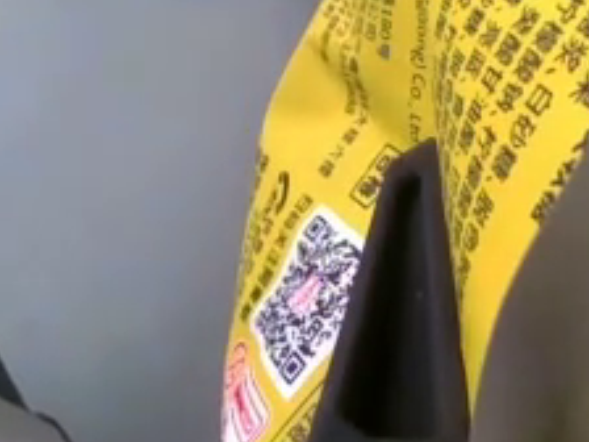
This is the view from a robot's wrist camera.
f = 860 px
<question>how far the spot at x=93, y=274 from the spot at x=256, y=409
Use m. Roughly is fine.</question>
<answer>~1.2 m</answer>
<question>Which is the more faraway one, the spot at x=85, y=90 or the spot at x=256, y=409?</question>
<answer>the spot at x=85, y=90</answer>
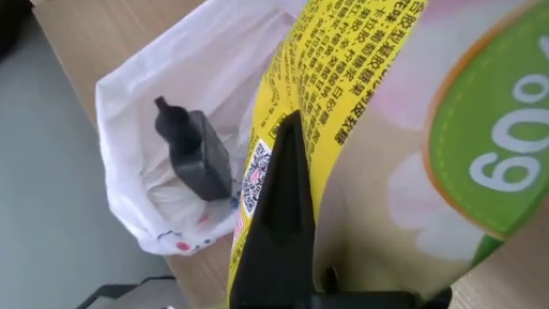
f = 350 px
<question>how far the spot at x=509, y=303 from the spot at x=26, y=55
Use m. Roughly is fine.</question>
<answer>~1.9 m</answer>
<question>Which is the more faraway one, the spot at x=26, y=55 or the spot at x=536, y=291?</question>
<answer>the spot at x=26, y=55</answer>
